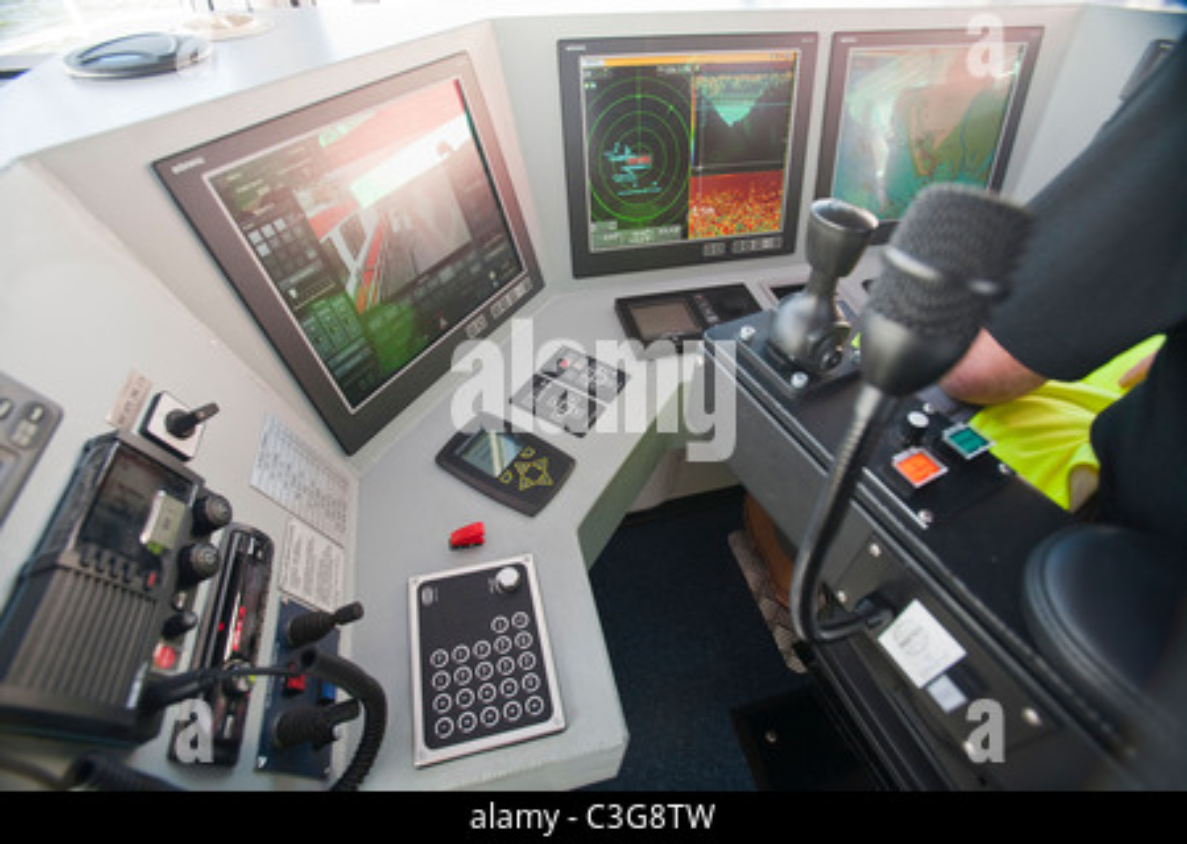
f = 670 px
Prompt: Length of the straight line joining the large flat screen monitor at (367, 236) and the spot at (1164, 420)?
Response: 29.0 inches

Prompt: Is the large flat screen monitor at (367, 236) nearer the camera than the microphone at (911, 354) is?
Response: nope

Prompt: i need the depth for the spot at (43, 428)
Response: 17.0 inches

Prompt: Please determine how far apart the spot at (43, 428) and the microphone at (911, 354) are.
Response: 21.0 inches

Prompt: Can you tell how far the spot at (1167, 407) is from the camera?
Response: 20.6 inches

